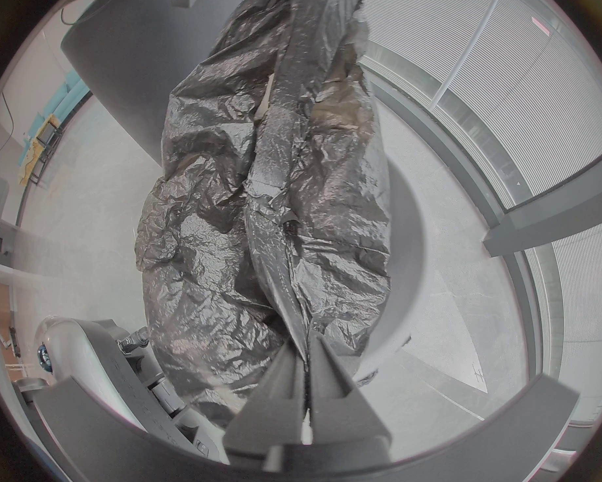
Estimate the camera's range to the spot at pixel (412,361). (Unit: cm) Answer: 28.7 cm
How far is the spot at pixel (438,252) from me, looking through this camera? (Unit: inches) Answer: 13.8 in
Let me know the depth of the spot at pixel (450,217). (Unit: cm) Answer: 37.5 cm
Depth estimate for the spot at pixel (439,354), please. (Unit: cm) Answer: 28.6 cm
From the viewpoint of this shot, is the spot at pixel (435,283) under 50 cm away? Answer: yes
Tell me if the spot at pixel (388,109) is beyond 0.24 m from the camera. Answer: yes
